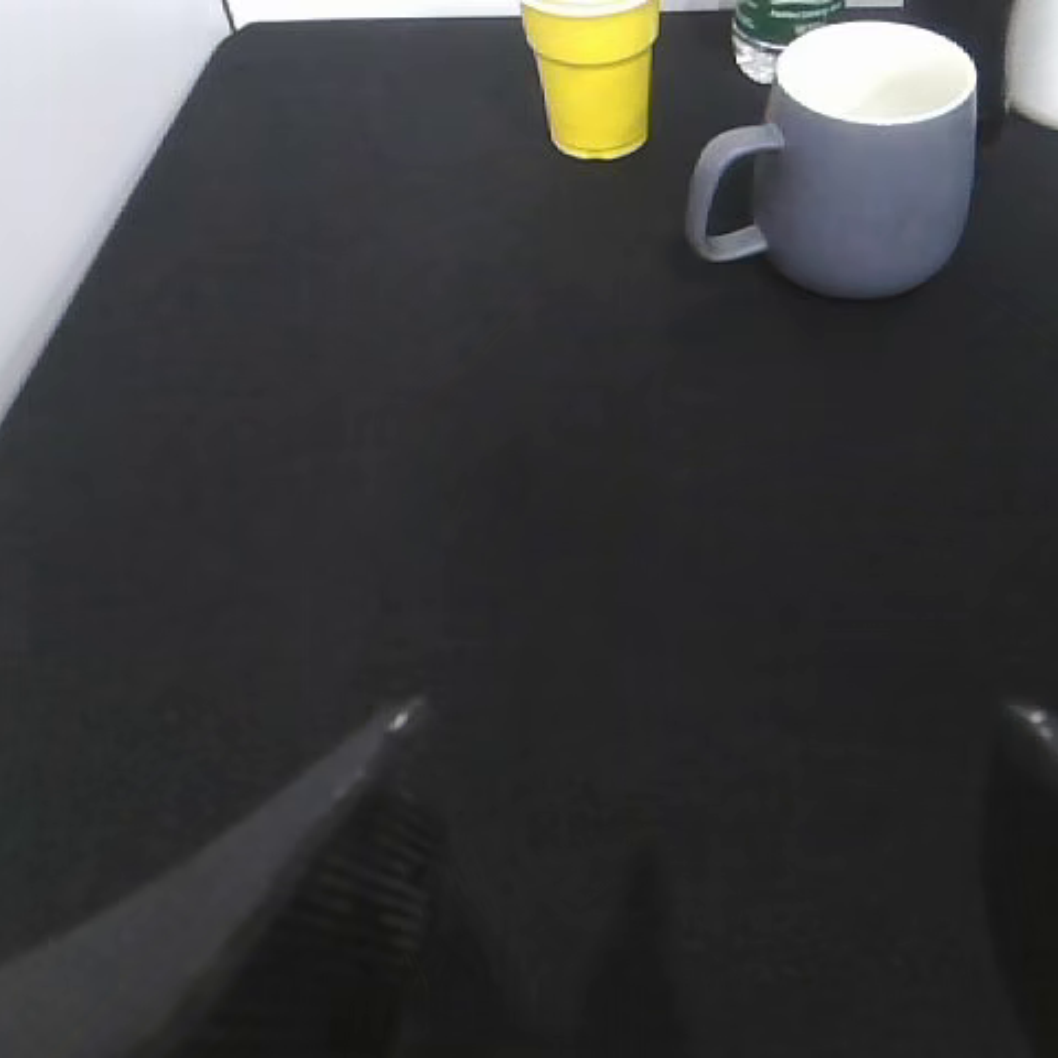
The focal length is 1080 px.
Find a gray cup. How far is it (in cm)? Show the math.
Location: (867, 142)
Edges: (719, 135), (974, 177)
Size in the image = √((974 − 719)² + (177 − 135)²) = 258 px
Physical size ≈ 10.0 cm
Distance from the camera = focal length × physical size ÷ size in the image = 1080 × 10.0 ÷ 258 = 41.9 cm
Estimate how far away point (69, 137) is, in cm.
48.9
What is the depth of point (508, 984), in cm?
26.7
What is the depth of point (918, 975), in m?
0.267
